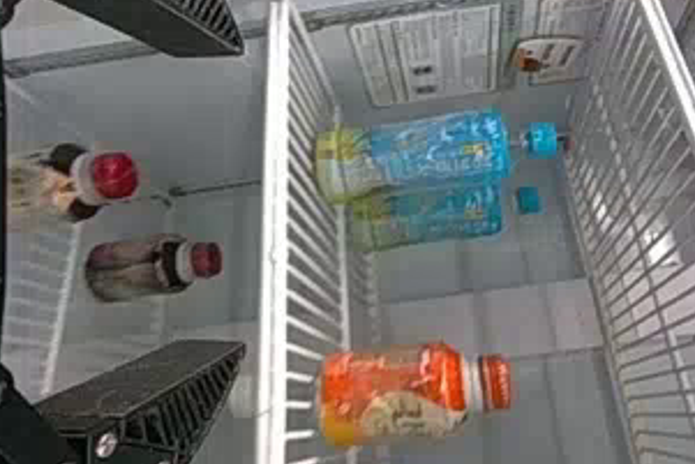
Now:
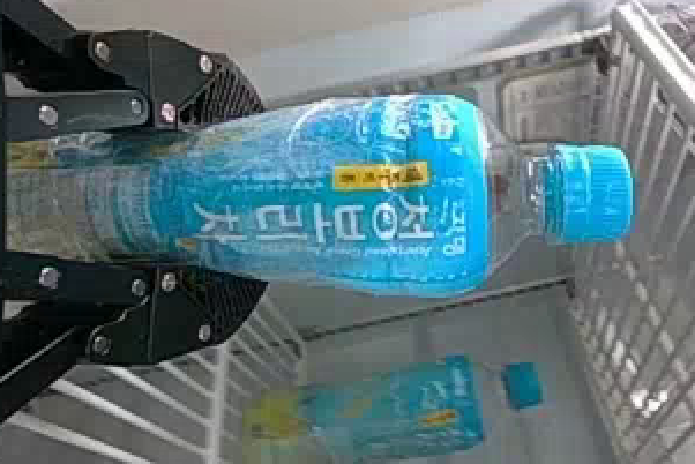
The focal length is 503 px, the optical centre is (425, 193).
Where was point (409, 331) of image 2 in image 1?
hidden
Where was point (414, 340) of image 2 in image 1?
hidden
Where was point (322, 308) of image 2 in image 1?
hidden
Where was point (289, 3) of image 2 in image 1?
out of view
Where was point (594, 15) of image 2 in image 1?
out of view
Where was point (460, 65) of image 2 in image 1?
out of view
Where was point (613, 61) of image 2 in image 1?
out of view
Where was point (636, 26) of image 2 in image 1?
out of view
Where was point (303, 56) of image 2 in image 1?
out of view
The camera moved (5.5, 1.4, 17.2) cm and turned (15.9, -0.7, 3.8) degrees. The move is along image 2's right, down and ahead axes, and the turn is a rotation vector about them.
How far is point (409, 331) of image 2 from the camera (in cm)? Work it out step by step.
Same point in image 1: hidden, so can't triangulate
Depth: about 51.5 cm
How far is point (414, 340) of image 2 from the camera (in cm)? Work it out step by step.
Same point in image 1: hidden, so can't triangulate
Depth: about 51.1 cm
